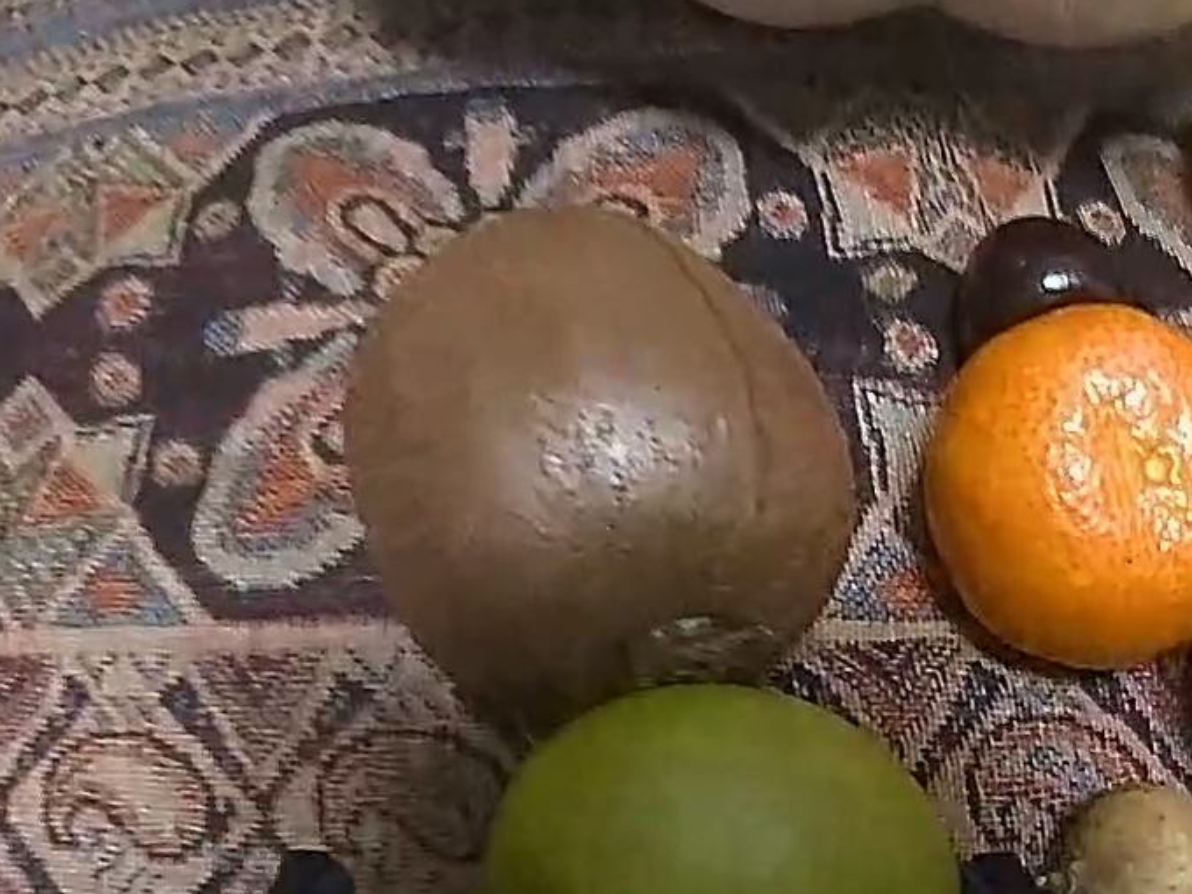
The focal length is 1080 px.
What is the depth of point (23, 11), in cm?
18.8
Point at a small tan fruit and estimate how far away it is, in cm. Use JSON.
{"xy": [1143, 873], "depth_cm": 11.1}
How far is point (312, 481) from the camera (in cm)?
14.7
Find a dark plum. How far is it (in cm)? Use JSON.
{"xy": [1033, 279], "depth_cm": 14.0}
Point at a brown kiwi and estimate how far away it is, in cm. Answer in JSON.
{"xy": [593, 453], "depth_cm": 10.3}
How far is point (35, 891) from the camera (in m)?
0.12
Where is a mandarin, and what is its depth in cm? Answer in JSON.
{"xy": [1099, 482], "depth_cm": 11.4}
